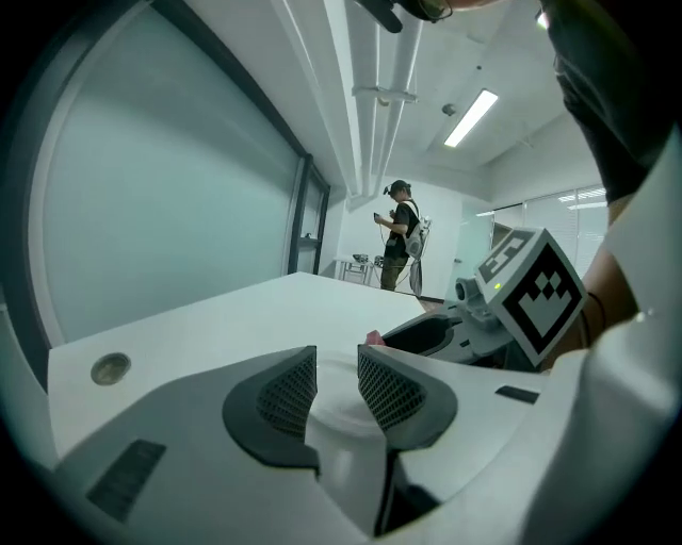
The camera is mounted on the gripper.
Input: Estimate the distance from the camera to the point at (327, 286).
Output: 0.68 m.
Input: For the log: distance between the point at (327, 286) and the point at (325, 227)?
Output: 1.89 m.
Input: How far does the point at (470, 245) lie from the point of view of this shot?
Output: 3.04 m.
